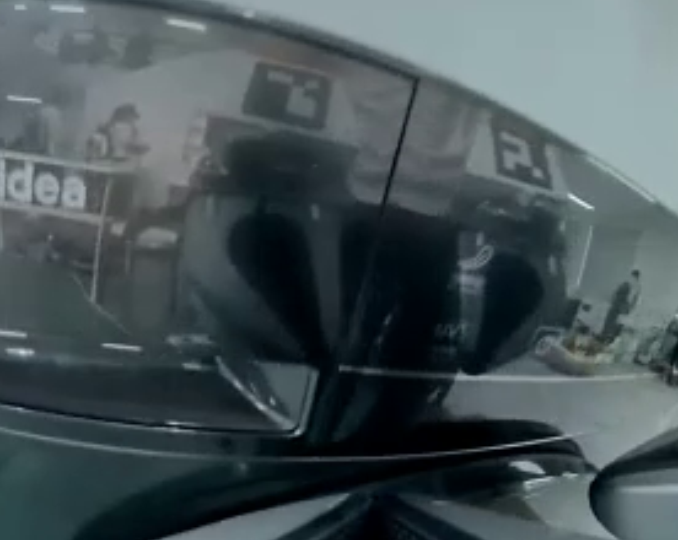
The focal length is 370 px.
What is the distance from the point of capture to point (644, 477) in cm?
8.4

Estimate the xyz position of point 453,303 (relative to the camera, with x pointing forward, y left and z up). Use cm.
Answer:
(13.1, -4.2, -1.2)

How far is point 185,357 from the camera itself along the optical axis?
12.0 centimetres

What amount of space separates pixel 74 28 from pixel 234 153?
2.07 inches

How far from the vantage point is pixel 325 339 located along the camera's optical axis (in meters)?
0.125

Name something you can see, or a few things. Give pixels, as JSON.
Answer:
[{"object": "washing machine", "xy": [187, 310]}]

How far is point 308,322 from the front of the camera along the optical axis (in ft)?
0.403

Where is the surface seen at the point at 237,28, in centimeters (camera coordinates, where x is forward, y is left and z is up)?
(8.4, 2.5, 6.0)

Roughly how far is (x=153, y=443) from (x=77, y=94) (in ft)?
0.383

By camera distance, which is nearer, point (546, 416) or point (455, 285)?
point (455, 285)

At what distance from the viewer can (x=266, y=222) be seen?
11.6 cm

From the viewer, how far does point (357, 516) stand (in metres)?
0.087

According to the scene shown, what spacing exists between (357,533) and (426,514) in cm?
2.0

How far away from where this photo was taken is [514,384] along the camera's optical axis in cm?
14.7

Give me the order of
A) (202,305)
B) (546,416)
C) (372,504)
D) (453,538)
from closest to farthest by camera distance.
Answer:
(453,538) < (372,504) < (202,305) < (546,416)

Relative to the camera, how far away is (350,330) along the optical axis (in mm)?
125

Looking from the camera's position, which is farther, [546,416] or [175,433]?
[546,416]
